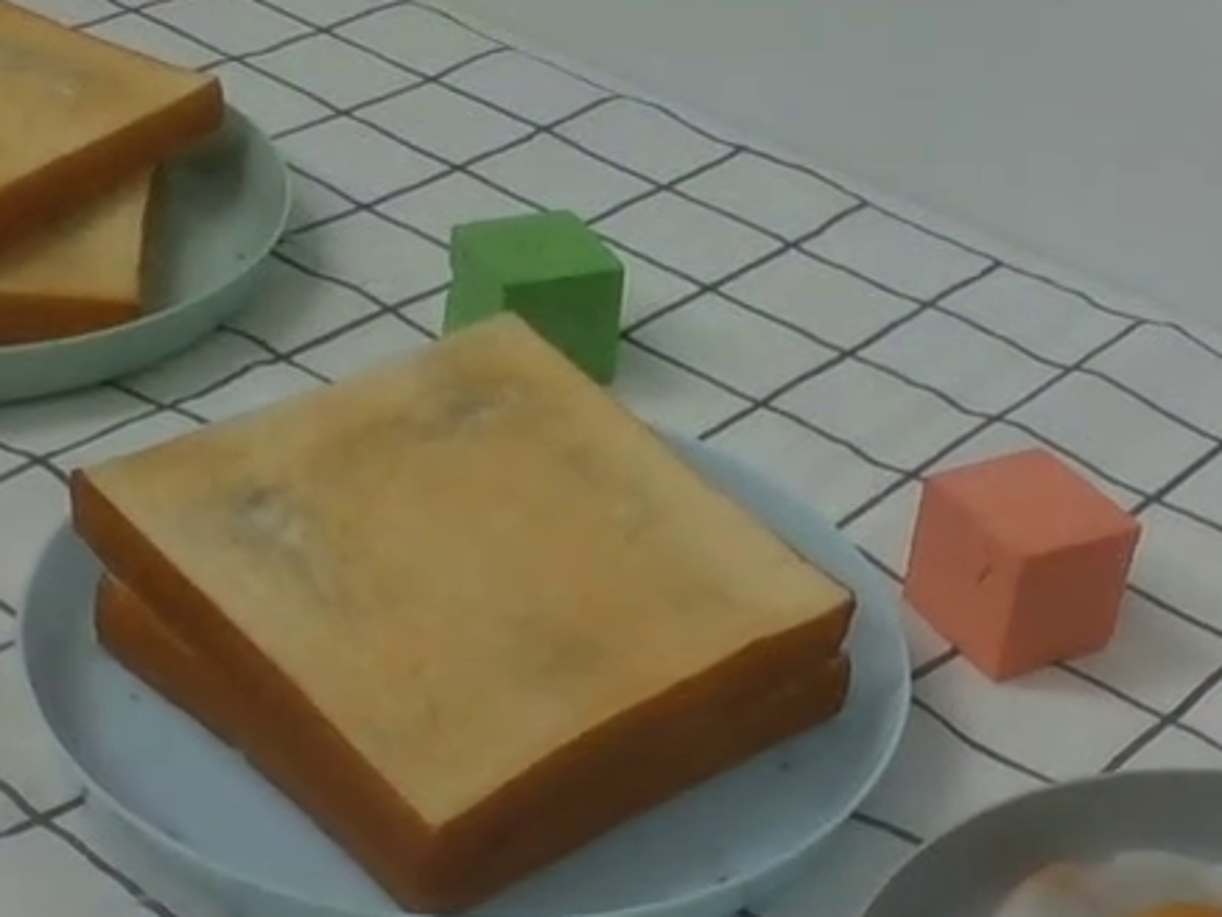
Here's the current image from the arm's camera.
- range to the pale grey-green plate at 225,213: 70.2 cm
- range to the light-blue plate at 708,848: 50.7 cm
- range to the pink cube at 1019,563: 55.2 cm
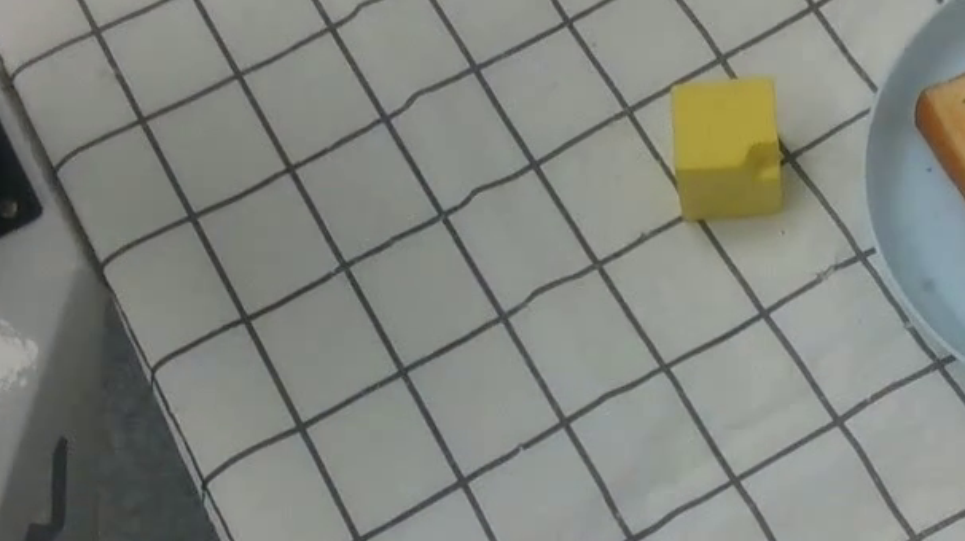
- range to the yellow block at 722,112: 49.0 cm
